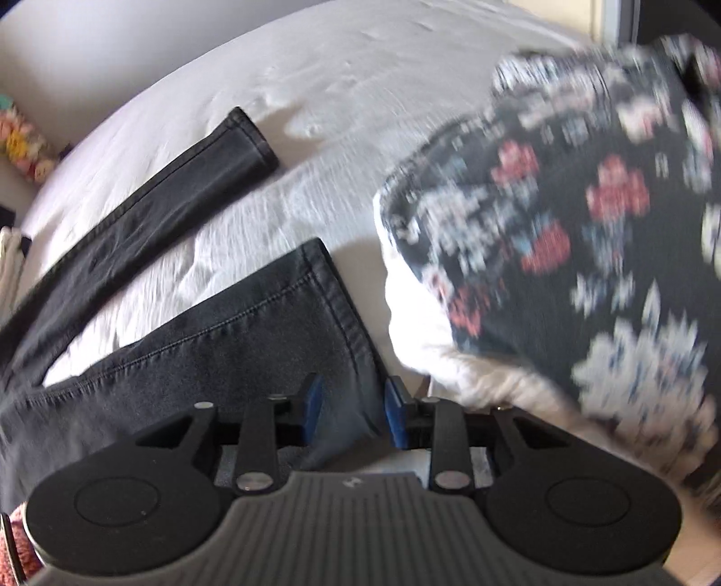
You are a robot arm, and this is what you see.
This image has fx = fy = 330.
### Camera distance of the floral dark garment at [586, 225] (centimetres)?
about 9.8 cm

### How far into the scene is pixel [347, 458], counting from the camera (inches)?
about 8.3 in

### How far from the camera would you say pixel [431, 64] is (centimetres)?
about 41.9 cm

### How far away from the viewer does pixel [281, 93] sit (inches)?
about 18.6 in

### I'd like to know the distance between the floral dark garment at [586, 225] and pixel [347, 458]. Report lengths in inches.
about 7.6 in

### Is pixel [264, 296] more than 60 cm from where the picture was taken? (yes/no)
no

